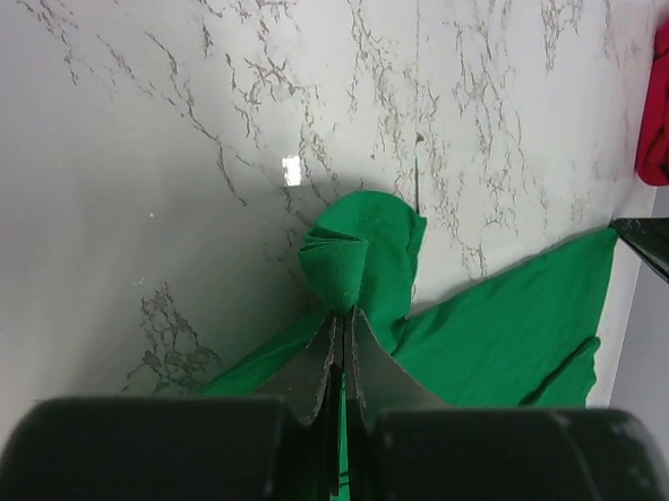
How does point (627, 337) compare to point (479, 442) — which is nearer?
point (479, 442)

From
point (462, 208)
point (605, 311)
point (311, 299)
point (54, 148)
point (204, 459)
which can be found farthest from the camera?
point (605, 311)

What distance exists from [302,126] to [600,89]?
33.4 centimetres

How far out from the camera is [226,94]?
0.170m

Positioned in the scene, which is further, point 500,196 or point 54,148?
point 500,196

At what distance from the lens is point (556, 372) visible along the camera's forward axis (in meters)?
0.471

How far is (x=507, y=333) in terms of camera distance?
1.227ft

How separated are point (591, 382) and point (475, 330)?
13.80 inches

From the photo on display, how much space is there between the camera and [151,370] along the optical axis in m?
0.175

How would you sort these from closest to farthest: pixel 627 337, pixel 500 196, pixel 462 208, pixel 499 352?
pixel 462 208, pixel 500 196, pixel 499 352, pixel 627 337

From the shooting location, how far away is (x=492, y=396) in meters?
0.385

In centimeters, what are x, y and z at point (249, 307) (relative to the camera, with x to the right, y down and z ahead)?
(-3.8, 2.5, 19.9)

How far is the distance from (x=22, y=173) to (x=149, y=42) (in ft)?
0.190

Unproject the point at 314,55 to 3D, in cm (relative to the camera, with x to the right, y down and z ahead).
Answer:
(-0.9, -8.3, 19.1)

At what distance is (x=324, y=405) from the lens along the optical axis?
0.230 ft

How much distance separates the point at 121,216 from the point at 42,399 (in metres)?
0.068

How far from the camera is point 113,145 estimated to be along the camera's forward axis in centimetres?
14.9

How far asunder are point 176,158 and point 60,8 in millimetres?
53

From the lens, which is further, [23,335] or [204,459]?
[23,335]

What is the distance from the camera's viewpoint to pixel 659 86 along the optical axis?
1.526 feet

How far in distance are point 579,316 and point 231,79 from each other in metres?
0.468

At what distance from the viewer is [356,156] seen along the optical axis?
219 millimetres

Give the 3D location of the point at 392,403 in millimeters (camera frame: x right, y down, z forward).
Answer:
(10, 25, 72)
